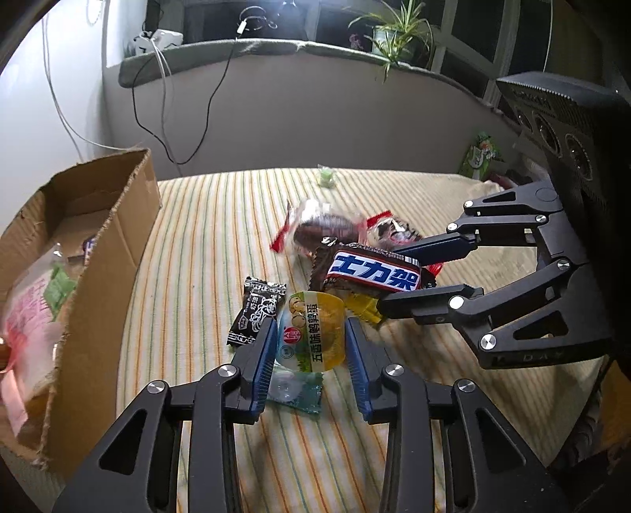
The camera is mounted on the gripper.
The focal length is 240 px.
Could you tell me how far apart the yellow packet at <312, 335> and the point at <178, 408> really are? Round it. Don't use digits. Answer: seven centimetres
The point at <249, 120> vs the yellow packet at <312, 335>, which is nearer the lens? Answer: the yellow packet at <312, 335>
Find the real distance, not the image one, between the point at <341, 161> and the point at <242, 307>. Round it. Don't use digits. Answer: sixty-two centimetres
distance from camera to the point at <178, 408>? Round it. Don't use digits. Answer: six centimetres
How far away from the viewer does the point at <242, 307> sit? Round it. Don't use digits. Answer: fifteen centimetres
